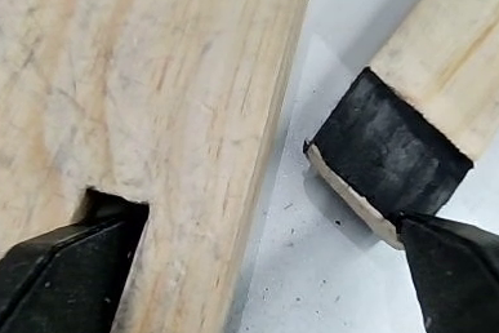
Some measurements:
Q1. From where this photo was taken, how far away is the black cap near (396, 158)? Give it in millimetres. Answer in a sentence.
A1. From where the picture was taken, the black cap near (396, 158) is about 96 mm away.

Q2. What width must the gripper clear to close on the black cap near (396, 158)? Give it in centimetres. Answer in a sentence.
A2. The real-world width of the black cap near (396, 158) is close to 2.4 cm.

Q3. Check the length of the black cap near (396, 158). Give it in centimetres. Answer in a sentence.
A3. Tip to tip, the black cap near (396, 158) measures about 3.5 cm.

